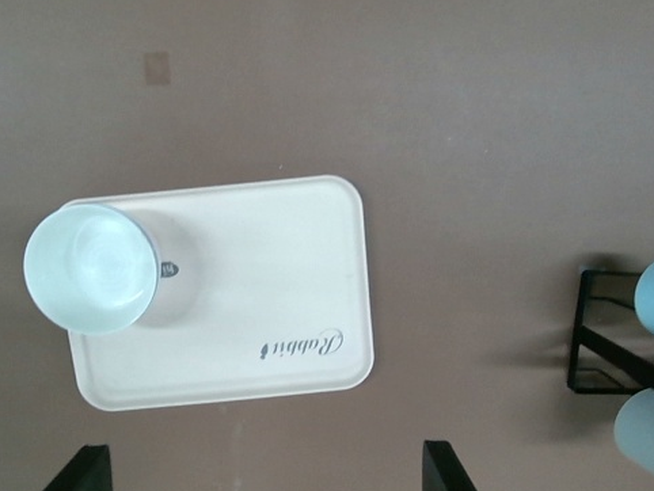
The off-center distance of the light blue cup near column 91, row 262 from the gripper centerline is 19.5 cm to the left.
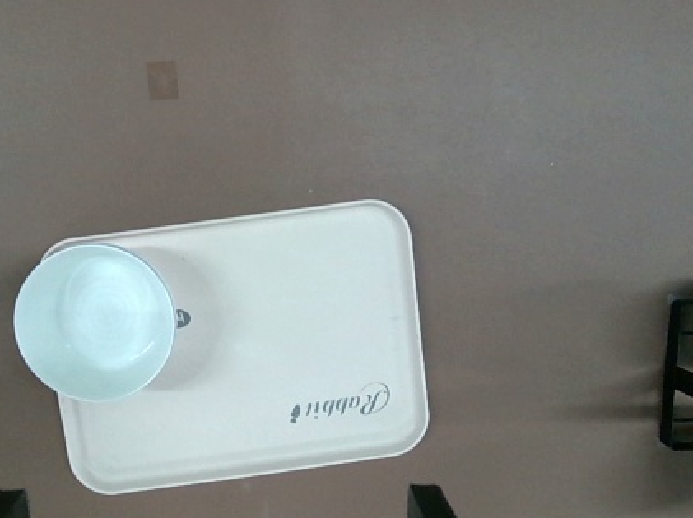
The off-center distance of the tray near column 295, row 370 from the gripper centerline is 3.8 cm to the right.
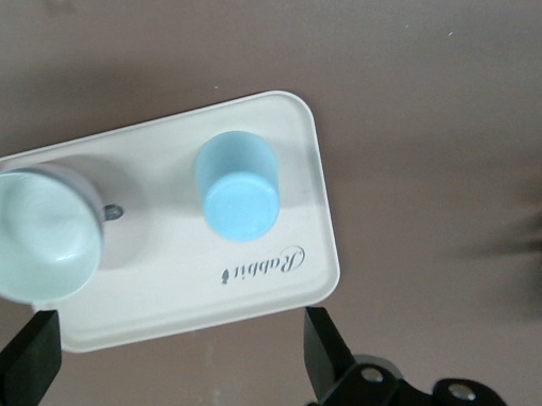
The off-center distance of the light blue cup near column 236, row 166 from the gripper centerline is 2.8 cm to the right.
